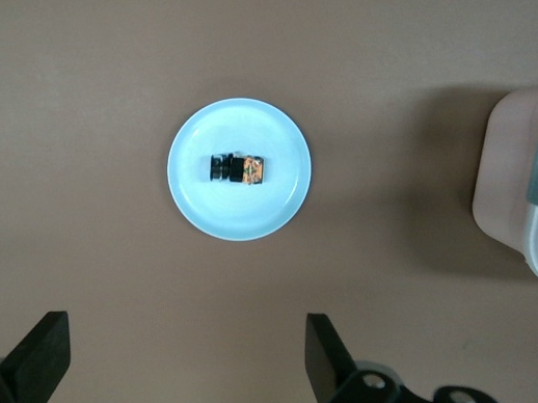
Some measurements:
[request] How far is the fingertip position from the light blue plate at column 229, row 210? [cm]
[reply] About 38.0 cm
